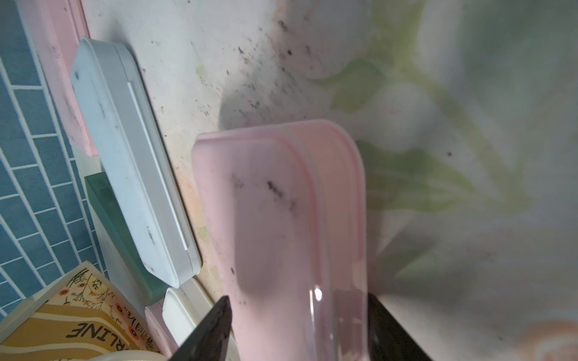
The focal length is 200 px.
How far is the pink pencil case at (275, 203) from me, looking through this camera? Estimated at 0.072 m.
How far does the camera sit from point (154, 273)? Depth: 0.210 m.
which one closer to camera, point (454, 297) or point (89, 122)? Looks like point (454, 297).
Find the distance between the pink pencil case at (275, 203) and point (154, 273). About 0.210 m.
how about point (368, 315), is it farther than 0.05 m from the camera yes
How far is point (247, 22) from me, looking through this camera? 0.096 m.
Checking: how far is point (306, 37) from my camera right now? Around 0.082 m.
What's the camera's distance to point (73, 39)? It's about 0.195 m away.
